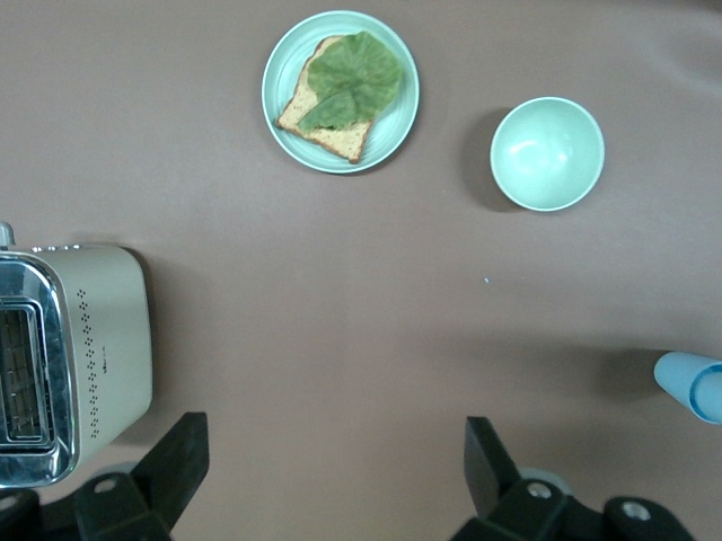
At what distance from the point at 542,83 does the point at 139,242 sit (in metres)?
0.583

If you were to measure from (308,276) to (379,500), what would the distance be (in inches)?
13.57

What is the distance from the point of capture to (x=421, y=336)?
607 mm

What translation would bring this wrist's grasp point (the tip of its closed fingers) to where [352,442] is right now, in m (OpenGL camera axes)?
(-0.007, -0.178, -0.464)

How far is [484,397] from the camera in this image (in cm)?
61.4

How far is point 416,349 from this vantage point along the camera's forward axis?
2.000 ft

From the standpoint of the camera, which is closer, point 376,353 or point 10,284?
point 10,284

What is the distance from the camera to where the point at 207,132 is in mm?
586

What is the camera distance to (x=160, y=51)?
0.576m

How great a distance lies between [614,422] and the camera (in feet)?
2.005

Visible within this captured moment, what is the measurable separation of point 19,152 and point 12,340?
0.958 feet

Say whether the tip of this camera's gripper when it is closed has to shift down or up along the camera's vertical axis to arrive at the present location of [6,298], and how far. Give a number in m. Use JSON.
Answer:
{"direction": "up", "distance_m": 0.039}

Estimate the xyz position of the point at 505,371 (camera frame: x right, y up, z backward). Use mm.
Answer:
(197, -134, -609)

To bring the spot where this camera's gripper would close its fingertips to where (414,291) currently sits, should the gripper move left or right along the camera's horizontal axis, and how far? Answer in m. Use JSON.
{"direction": "right", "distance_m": 0.079}

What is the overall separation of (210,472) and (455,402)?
37.3cm

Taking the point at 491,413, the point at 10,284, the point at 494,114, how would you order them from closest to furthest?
the point at 10,284, the point at 494,114, the point at 491,413

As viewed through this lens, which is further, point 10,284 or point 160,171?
point 160,171

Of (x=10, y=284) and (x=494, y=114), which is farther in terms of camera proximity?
(x=494, y=114)

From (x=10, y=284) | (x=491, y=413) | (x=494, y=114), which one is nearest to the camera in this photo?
(x=10, y=284)

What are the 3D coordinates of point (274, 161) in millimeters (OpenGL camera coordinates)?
(-121, 153, -588)

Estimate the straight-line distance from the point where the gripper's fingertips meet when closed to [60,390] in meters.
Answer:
0.422

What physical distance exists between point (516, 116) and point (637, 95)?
0.572 feet

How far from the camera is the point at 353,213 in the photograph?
593mm

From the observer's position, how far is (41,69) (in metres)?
0.583

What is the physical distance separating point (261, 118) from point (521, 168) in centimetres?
35.1

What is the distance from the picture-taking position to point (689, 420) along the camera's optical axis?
607 millimetres

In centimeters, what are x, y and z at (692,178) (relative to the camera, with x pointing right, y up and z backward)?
(43.2, 12.8, -57.1)
